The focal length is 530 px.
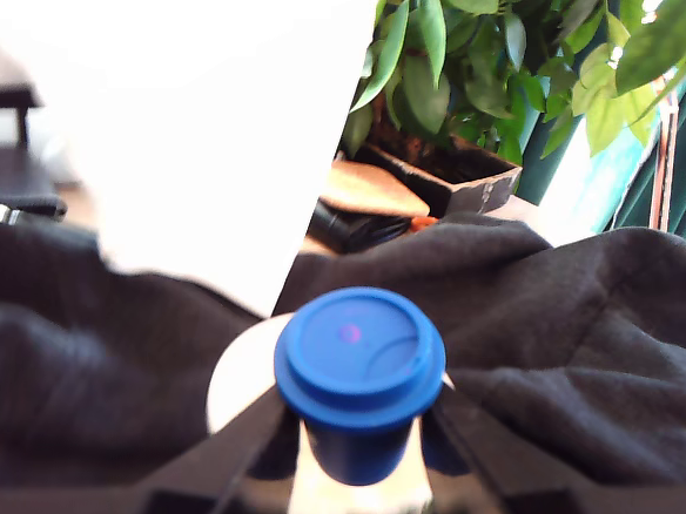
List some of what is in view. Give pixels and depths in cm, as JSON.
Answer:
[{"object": "blue coffee capsule", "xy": [360, 374], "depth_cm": 10.0}, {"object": "white plate", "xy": [239, 374], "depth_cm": 17.1}]

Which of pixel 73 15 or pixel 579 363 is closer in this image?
pixel 73 15

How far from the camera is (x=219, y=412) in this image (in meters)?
0.16

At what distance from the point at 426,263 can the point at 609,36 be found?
27.4 centimetres

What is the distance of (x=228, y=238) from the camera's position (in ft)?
0.94

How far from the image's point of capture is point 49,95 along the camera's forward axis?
0.21 meters

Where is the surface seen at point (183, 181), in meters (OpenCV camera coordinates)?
(-0.079, -0.038, 0.263)

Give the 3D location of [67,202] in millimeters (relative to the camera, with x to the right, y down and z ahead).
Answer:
(-187, -37, 361)

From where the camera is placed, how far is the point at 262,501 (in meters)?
0.10

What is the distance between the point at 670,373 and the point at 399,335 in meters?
0.25

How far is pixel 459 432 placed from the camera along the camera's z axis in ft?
0.31

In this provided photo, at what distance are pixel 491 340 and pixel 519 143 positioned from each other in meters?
0.29

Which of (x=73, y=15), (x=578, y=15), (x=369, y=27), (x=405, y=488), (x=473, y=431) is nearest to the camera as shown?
(x=473, y=431)

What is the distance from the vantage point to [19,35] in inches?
7.81

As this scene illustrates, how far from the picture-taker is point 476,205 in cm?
48.5

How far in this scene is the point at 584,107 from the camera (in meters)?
0.48

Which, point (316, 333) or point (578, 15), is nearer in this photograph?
point (316, 333)

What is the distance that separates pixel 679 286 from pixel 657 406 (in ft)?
0.38
